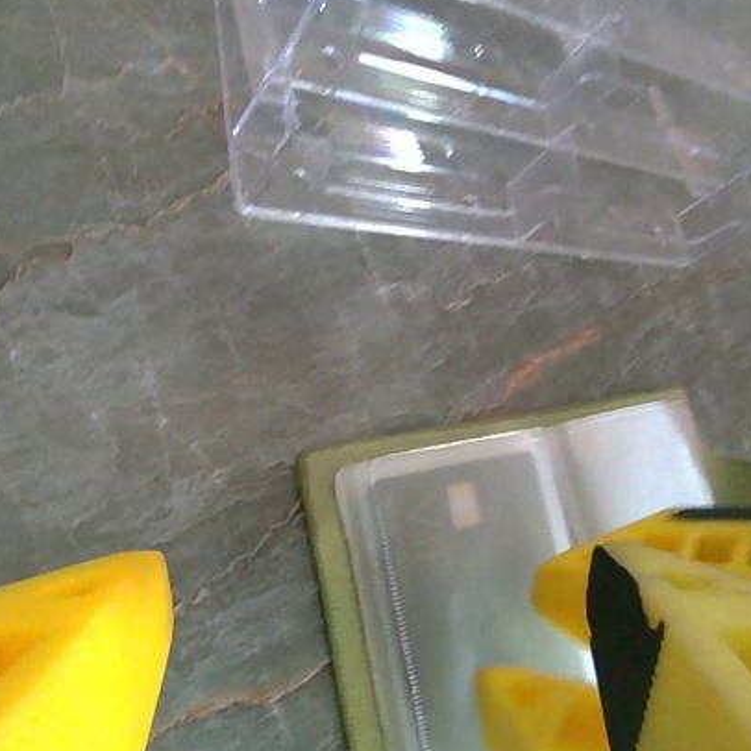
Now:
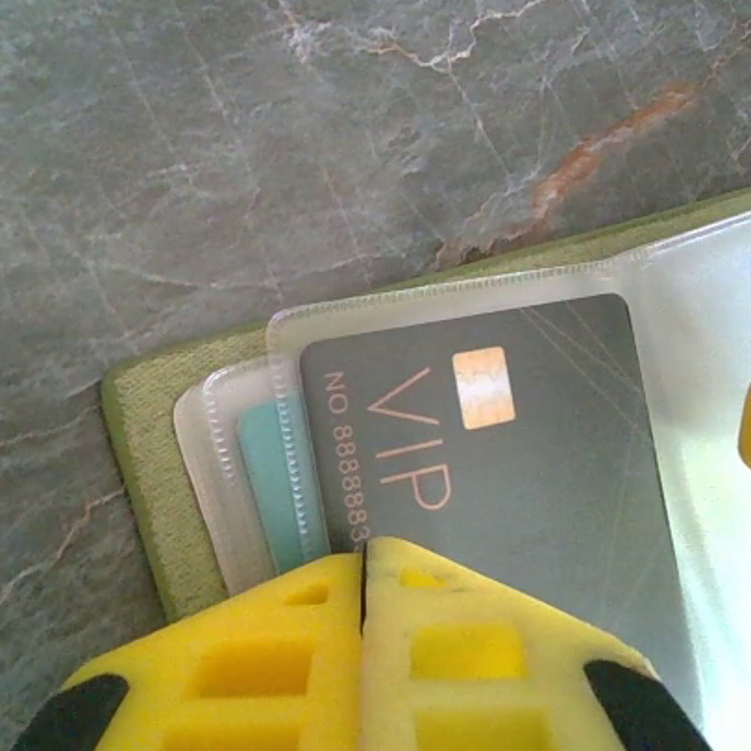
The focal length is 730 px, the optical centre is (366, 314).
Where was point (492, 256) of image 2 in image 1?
[479, 418]
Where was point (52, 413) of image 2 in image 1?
[258, 475]
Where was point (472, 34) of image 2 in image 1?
[471, 291]
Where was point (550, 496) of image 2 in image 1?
[511, 557]
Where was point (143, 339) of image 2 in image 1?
[301, 442]
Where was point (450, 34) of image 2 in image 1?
[459, 291]
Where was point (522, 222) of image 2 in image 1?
[496, 400]
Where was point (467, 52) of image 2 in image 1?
[467, 302]
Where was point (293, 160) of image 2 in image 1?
[377, 354]
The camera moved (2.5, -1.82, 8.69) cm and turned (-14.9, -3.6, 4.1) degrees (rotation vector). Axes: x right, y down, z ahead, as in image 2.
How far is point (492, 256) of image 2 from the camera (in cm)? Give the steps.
Same point in image 1: (479, 418)
Lens distortion: small
Corrected for the turn = (479, 418) rotated by (14.9, 3.6, -4.1) degrees = (527, 217)
Parallax in y = 217 − 256 = -39 px
Pixels from centre = 217 − 314 = -97 px
Depth = (focal length × move down − pixels from centre × move ahead) / parallax = (730 × (-1.82) − (-97) × 8.69) / (-39) = (-1328.6 − (-842.93)) / (-39) = -485.67 / (-39) = 12.5 cm
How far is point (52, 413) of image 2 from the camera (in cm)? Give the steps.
Same point in image 1: (258, 475)
Lens distortion: small
Corrected for the turn = (258, 475) rotated by (14.9, 3.6, -4.1) degrees = (311, 288)
Parallax in x = 311 − 52 = 259 px
Pixels from centre = 311 − 366 = -55 px
Depth = (focal length × move right − pixels from centre × move ahead) / parallax = (730 × 2.5 − (-55) × 8.69) / 259 = (1825 − (-477.95)) / 259 = 2302.95 / 259 = 8.9 cm
